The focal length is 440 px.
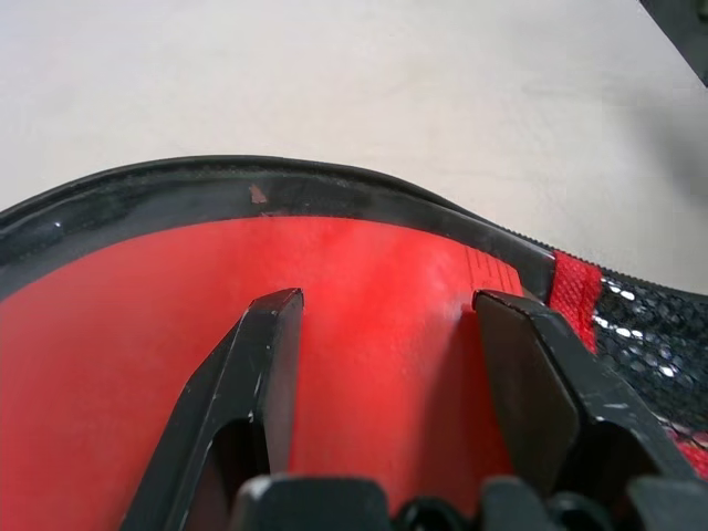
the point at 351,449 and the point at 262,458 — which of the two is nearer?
the point at 262,458

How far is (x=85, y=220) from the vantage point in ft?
0.413

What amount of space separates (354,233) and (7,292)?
93mm

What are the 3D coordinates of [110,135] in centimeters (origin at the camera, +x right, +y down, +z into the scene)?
(-10.8, -5.8, 19.0)

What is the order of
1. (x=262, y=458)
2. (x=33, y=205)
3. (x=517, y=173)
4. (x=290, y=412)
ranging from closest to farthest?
(x=262, y=458) < (x=290, y=412) < (x=33, y=205) < (x=517, y=173)

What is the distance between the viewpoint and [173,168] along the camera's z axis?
0.134 meters

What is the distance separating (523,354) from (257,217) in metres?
0.087

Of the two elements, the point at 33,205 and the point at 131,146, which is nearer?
the point at 33,205

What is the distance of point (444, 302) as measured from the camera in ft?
0.367

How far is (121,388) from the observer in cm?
9.6

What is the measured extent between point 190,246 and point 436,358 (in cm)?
7.4

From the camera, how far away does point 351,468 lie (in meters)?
0.087

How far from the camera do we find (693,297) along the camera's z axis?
0.365 feet

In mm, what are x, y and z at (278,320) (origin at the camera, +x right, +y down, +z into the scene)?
(-14, 10, 79)

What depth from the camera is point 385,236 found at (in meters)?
0.126

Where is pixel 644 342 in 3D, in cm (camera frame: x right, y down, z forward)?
(7.3, 1.9, 10.8)

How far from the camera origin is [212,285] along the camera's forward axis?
0.375ft

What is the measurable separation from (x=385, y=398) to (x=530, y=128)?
15.8 cm

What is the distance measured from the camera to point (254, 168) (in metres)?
0.136

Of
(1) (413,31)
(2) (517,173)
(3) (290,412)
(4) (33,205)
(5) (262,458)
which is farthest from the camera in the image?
(1) (413,31)

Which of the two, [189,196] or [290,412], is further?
[189,196]

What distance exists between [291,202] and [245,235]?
0.018 meters

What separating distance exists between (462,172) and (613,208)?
0.194 ft
